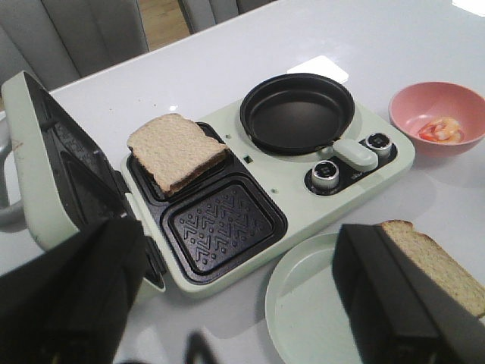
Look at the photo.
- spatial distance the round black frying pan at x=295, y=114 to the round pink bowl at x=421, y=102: 20 centimetres
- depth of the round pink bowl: 58 centimetres
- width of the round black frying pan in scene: 16 centimetres
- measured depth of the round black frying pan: 57 centimetres
